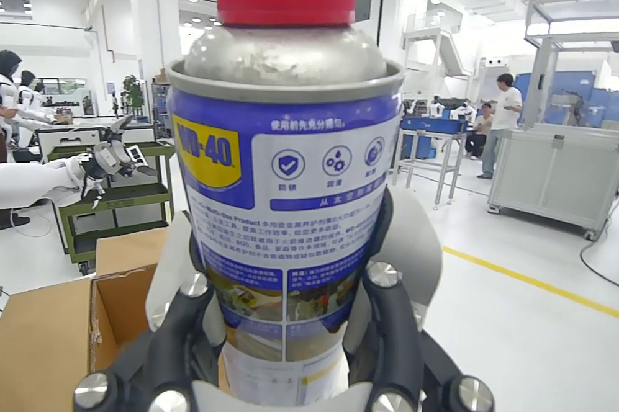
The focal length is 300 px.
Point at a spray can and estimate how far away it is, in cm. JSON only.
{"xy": [285, 105], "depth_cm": 6.0}
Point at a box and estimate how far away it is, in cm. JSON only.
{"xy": [59, 332], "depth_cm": 39.9}
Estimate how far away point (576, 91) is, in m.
2.682
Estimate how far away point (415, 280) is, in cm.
8.8
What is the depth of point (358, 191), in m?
0.074
